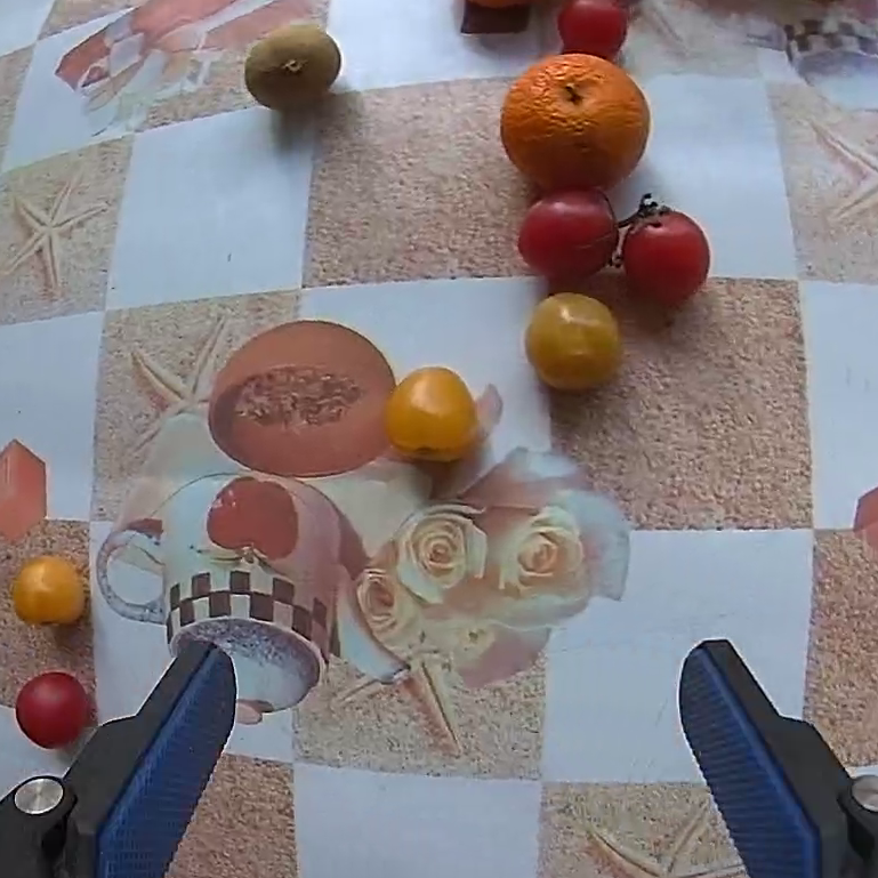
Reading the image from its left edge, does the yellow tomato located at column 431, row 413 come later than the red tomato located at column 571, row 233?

no

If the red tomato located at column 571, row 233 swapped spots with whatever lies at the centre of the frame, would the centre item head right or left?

right

